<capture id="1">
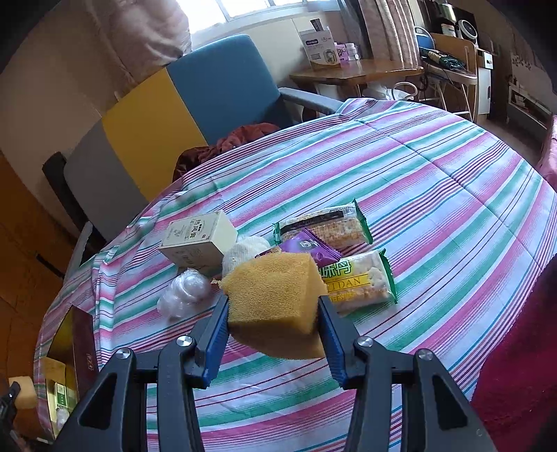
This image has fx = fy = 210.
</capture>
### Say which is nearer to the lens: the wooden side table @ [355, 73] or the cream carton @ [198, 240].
The cream carton

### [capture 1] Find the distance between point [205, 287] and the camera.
24.0 centimetres

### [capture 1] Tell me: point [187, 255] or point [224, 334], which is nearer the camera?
Point [224, 334]

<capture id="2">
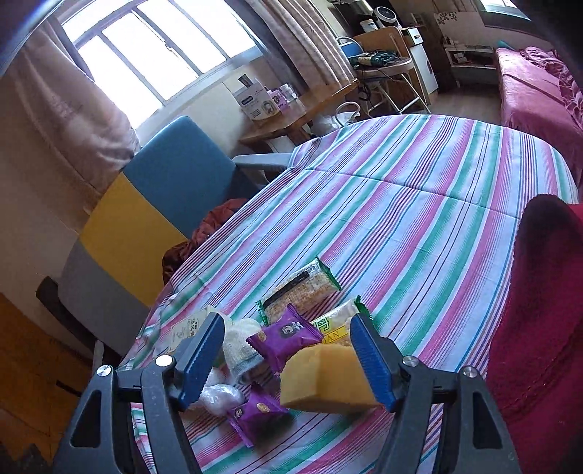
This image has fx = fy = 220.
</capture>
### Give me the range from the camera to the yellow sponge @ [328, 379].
12.6 centimetres

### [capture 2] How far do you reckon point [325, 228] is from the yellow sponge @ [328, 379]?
24.7 centimetres

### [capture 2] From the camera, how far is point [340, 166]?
42.4 centimetres

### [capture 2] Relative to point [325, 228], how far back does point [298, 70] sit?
71.8 centimetres

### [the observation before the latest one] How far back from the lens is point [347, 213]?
22.5 centimetres

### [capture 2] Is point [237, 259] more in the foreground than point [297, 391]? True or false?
False

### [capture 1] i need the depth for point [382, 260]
18.8 centimetres

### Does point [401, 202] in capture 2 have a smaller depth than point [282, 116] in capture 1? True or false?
True

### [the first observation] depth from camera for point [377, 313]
17.4 centimetres

